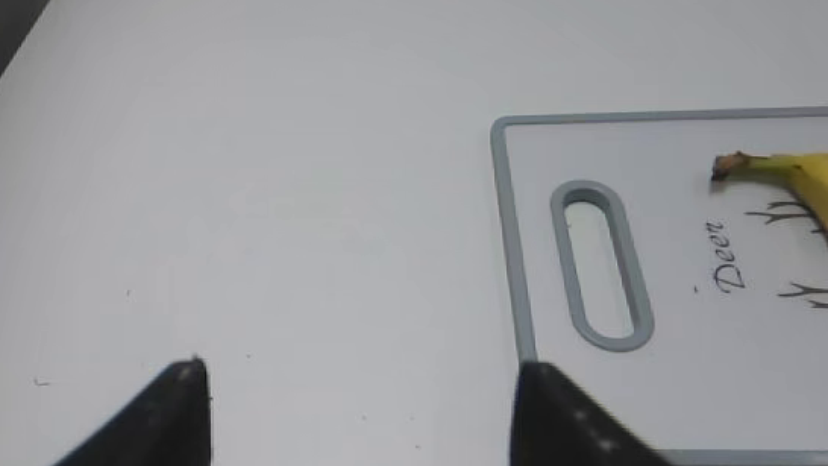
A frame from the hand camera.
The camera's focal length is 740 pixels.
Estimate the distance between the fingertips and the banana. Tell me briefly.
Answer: approx 38.4 cm
